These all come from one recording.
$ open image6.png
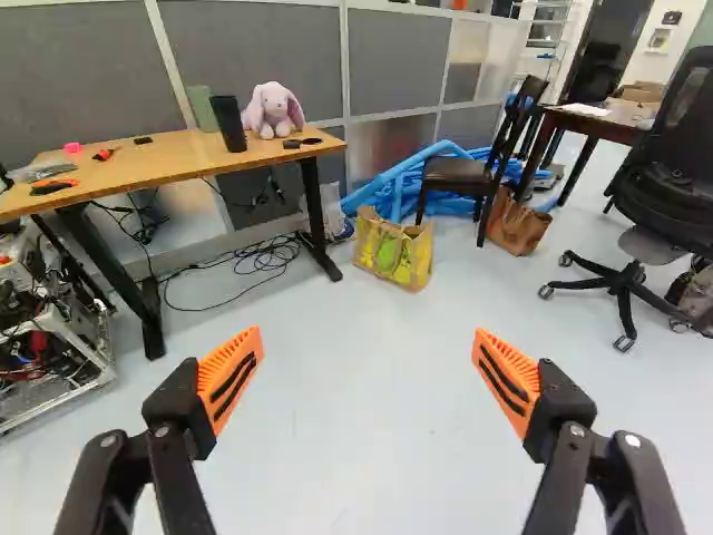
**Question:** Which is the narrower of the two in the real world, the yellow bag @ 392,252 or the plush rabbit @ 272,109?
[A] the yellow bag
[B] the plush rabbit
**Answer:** B

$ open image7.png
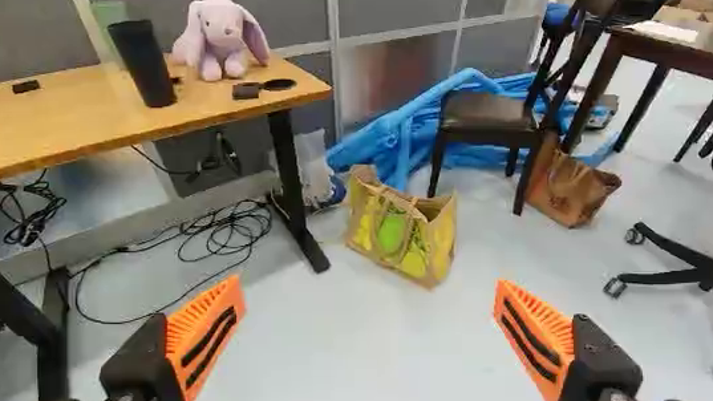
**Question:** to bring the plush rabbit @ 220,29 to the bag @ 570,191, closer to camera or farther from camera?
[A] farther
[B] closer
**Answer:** A

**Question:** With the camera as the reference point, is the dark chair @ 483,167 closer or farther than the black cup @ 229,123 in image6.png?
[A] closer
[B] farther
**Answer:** B

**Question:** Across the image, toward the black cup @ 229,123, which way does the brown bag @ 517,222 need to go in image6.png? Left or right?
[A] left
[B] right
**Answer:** A

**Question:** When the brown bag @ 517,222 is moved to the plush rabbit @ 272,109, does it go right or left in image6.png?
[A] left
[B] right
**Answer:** A

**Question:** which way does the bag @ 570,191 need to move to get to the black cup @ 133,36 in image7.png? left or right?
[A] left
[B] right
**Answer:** A

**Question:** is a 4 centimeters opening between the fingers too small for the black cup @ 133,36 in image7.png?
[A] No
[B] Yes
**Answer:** B

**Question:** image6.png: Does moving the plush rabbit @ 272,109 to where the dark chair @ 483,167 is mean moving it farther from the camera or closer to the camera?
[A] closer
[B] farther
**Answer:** B

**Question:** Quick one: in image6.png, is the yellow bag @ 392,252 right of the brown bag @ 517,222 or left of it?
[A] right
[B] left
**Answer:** B

